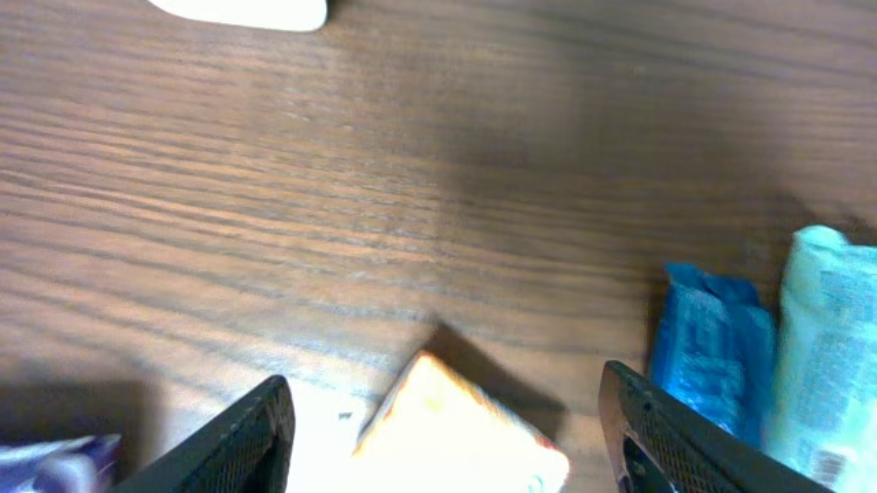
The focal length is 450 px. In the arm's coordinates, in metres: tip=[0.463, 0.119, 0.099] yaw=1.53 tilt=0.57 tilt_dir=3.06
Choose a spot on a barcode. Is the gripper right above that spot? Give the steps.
Barcode: pixel (829, 460)
Where the gripper would land: (430, 359)
Offset right in the image ≈ 0.161 m
Offset up in the image ≈ -0.038 m
Image right, in the arm's axes = (cos(yaw), sin(yaw)) = (cos(1.53), sin(1.53)) = (0.041, 0.999)
Image up, in the arm's axes = (-sin(yaw), cos(yaw)) = (-0.999, 0.041)
Move = offset right × image right + offset up × image up = 0.161 × (0.041, 0.999) + (-0.038) × (-0.999, 0.041) = (0.045, 0.159) m
Target = tip + move = (0.463, 0.119) + (0.045, 0.159) = (0.508, 0.278) m
Length of the move = √(0.045² + 0.159²) = 0.165 m
Lined up (within 0.02 m)? 0.165 ≥ 0.02, so no
